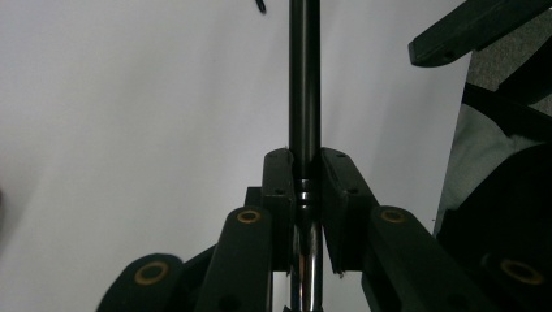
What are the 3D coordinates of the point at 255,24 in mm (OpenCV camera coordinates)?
(-17, -109, 233)

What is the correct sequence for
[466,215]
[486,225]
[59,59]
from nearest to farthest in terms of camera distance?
[59,59] < [486,225] < [466,215]

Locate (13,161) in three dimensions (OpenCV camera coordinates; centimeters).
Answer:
(-19.2, 0.4, 20.5)

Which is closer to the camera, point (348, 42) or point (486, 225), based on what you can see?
point (348, 42)

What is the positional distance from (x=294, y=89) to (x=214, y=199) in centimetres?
13.6

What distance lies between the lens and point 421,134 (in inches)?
8.50

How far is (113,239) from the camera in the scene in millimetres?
195

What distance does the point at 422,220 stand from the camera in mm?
202

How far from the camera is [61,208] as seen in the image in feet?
0.653

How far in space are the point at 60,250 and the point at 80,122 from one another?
0.092m

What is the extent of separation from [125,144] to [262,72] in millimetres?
118

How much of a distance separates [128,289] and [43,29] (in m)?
0.272

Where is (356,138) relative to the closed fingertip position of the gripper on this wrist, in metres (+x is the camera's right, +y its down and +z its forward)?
(0.051, -0.021, 0.101)

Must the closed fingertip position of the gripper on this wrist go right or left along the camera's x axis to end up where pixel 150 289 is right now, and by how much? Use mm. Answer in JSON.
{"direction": "left", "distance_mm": 33}

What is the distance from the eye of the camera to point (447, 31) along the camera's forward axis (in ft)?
0.328

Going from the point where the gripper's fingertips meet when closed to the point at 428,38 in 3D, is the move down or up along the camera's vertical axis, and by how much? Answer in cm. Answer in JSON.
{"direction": "up", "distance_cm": 5.2}

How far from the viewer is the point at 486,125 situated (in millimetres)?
359

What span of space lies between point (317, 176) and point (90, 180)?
0.187 m

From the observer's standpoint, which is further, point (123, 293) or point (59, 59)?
point (59, 59)

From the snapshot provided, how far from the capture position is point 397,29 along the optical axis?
23.5 centimetres

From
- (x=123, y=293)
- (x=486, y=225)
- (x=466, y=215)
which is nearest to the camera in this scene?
(x=123, y=293)

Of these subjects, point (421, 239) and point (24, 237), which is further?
point (24, 237)

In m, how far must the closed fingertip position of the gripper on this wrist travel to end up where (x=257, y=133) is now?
0.106

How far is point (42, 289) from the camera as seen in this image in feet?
0.616

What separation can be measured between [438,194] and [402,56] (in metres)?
0.113

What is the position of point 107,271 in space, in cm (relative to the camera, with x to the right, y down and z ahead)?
(-11.5, 7.9, 19.1)

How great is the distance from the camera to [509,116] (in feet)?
1.378
